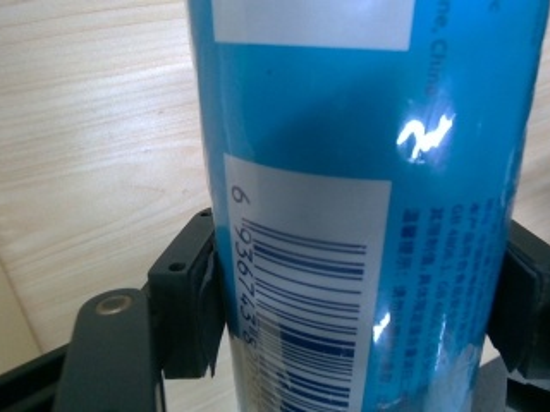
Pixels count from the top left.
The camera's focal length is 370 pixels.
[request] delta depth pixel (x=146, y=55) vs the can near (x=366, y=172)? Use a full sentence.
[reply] How much farther pixel (x=146, y=55) is than the can near (x=366, y=172) from the camera: 19.8 cm.
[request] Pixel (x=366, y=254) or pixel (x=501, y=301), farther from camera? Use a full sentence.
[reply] Looking at pixel (x=366, y=254) and pixel (x=501, y=301), the one further back is pixel (x=501, y=301).
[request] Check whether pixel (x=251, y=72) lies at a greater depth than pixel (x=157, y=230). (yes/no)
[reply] No
